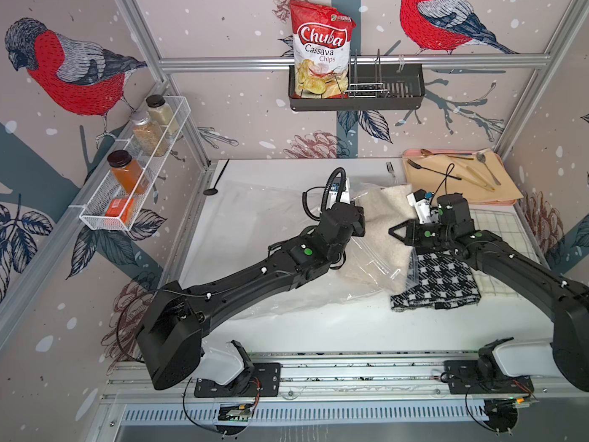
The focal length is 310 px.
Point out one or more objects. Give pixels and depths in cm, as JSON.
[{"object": "silver spoon", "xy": [481, 157], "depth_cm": 121.8}, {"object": "red Chuba chips bag", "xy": [321, 33], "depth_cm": 79.5}, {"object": "small orange box", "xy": [119, 207], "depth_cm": 68.4}, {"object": "gold cutlery piece", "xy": [473, 172], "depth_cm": 118.5}, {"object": "black spoon at edge", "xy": [213, 191], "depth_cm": 113.4}, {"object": "orange spice jar", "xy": [128, 171], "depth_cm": 67.5}]
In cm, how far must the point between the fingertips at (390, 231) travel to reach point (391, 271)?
12.9
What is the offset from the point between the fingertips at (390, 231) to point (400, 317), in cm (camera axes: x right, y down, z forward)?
2.7, 23.9, -0.3
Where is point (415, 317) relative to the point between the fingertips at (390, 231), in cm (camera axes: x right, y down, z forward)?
7.0, 23.7, -0.7
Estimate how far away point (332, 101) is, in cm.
92.3
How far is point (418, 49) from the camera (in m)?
0.974
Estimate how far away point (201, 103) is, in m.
1.098
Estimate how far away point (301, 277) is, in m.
0.547
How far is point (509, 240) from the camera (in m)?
0.943
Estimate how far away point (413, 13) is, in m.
0.887
